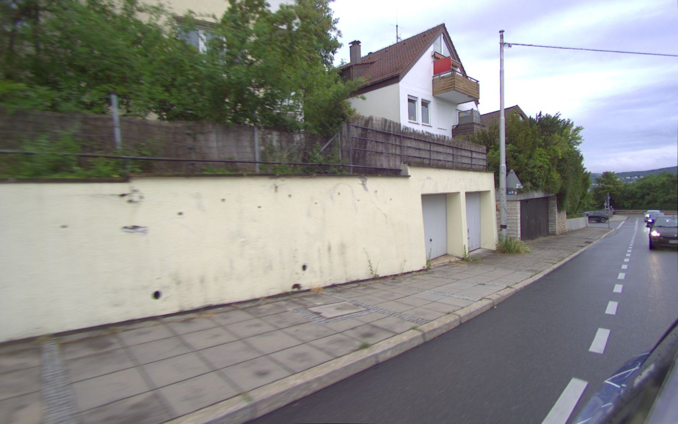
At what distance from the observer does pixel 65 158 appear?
4099 mm

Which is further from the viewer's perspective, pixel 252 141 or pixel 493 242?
pixel 493 242

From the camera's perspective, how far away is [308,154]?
6950 mm

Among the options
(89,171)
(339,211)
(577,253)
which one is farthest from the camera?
(577,253)

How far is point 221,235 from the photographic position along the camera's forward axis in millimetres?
5058

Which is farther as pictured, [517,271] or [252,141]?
[517,271]

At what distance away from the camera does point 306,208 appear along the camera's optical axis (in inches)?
242

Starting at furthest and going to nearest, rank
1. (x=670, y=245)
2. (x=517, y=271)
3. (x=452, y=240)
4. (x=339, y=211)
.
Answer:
1. (x=670, y=245)
2. (x=452, y=240)
3. (x=517, y=271)
4. (x=339, y=211)

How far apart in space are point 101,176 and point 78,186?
0.40 metres

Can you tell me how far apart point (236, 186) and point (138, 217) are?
138 centimetres

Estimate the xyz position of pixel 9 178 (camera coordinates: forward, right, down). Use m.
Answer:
(3.56, -3.30, -0.28)

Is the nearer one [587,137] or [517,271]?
[517,271]

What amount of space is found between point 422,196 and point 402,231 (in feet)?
4.47

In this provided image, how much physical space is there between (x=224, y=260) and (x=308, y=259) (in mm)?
1558

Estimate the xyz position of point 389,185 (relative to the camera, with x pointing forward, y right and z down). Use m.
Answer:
(8.08, 1.27, -0.49)

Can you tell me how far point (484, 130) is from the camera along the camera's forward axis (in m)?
17.9

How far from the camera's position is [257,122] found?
5.99 meters

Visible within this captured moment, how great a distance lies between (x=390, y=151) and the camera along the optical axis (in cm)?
847

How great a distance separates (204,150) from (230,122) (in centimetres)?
60

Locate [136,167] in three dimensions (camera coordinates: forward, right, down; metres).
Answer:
(4.69, -2.64, -0.52)

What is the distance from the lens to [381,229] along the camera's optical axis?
7709 mm

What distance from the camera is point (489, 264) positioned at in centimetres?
1016

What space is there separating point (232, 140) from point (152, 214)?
1826 mm
